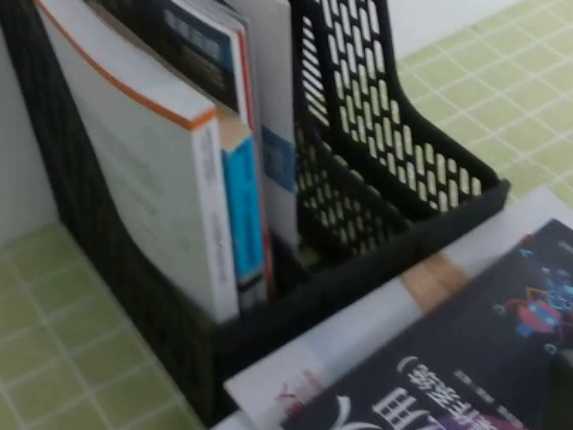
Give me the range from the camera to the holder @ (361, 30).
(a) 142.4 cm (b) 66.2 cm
(b) 66.2 cm
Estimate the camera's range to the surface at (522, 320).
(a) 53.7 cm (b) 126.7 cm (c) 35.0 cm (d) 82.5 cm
(a) 53.7 cm
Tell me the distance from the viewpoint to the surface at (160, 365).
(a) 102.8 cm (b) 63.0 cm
(b) 63.0 cm
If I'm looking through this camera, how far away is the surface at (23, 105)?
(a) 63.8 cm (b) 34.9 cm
(a) 63.8 cm
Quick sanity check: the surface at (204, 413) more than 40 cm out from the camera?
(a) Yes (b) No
(a) Yes
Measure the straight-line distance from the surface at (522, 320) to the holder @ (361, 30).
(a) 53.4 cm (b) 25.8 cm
(b) 25.8 cm
